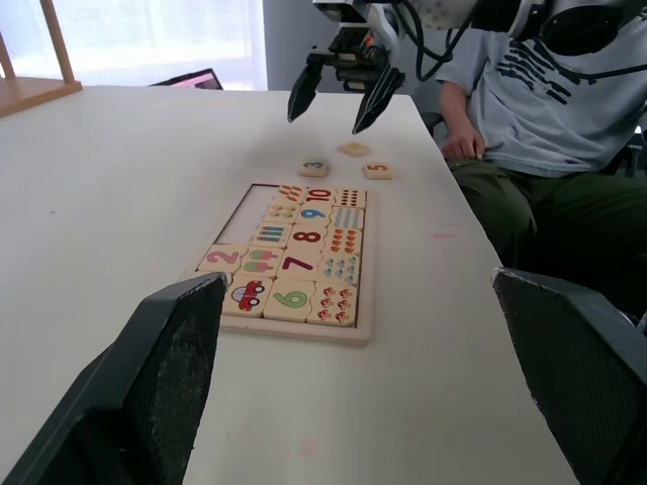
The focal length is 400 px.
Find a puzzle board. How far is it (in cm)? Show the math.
Location: (293, 248)
Edge pixels: (195, 258), (373, 266)
Span in pixels = sqrt((373 - 195)^2 + (266 - 258)^2) = 178 px
Physical span ≈ 12.7 cm
Distance from the camera = focal length * physical span / span in pixels = 400 * 12.7 / 178 = 28.5 cm
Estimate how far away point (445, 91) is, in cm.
104.8
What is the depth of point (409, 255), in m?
0.30
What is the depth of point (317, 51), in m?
0.41
